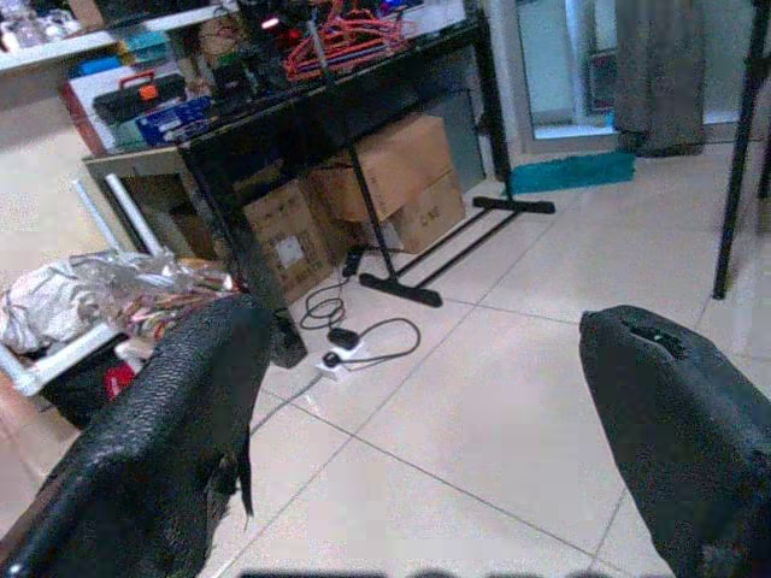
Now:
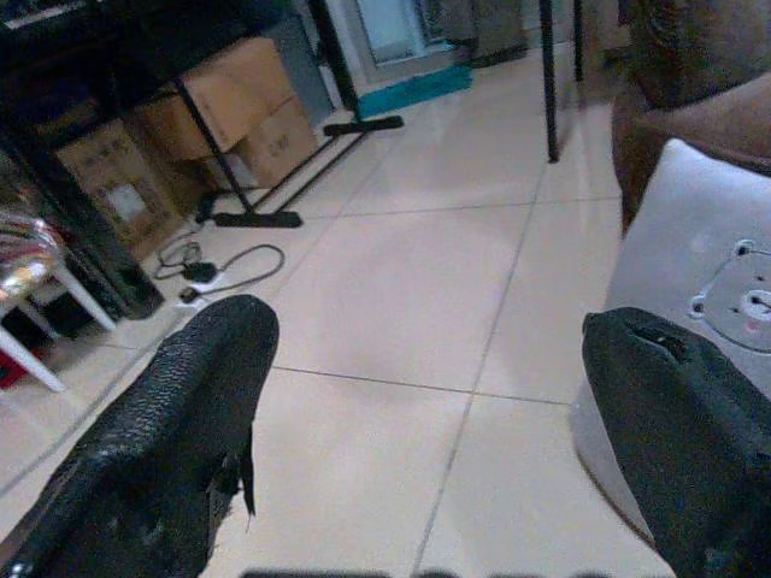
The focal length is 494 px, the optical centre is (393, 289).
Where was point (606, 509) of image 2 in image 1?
out of view
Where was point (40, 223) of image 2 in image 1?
[228, 278]
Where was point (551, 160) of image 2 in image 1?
[715, 296]
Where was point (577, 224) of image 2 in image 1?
hidden
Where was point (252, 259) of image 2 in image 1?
[390, 332]
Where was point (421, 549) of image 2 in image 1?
out of view
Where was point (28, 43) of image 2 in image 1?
[248, 134]
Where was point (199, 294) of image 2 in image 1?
[340, 361]
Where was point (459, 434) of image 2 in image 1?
out of view
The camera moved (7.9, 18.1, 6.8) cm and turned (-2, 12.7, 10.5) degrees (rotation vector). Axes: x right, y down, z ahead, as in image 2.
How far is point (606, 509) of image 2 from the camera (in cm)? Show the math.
Same point in image 1: out of view, so can't triangulate
Depth ≈ 58.3 cm
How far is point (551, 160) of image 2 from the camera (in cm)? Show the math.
Same point in image 1: (715, 296)
Lens distortion: small
Corrected for the turn = (715, 296) rotated by (2, -12.7, -10.5) degrees = (573, 236)
Shift in y = 236 - 160 = 76 px
Pixels from centre = 236 - 289 = -53 px
Depth = (focal length · move down - pixels from centre · move ahead) / shift = (494 · 18.1 - (-53) · 6.8) / 76 = (8941.4 - (-360.4)) / 76 = 9301.8 / 76 = 122.4 cm
